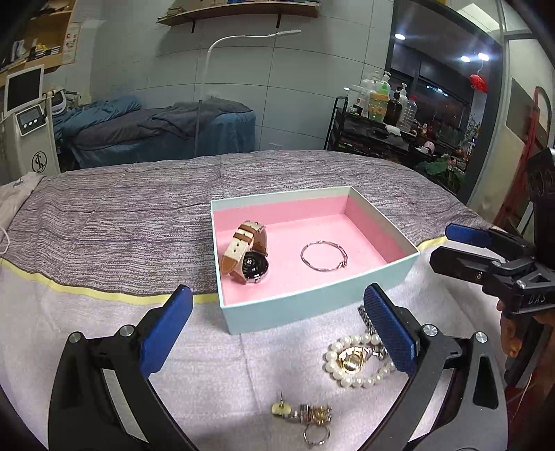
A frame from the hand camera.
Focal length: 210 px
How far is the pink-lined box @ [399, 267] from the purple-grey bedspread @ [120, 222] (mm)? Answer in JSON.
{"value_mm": 365}
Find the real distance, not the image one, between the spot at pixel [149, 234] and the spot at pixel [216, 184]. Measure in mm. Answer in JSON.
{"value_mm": 157}
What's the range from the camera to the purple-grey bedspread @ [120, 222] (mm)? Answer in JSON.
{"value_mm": 258}
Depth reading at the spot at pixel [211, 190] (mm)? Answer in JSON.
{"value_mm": 350}
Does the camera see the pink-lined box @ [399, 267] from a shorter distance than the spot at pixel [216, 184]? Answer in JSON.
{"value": true}
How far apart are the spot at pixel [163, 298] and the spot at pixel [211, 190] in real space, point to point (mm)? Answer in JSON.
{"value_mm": 213}
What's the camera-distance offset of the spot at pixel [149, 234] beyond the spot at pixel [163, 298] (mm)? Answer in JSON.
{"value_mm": 72}
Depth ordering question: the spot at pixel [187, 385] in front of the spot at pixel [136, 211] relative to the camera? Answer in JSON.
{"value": true}
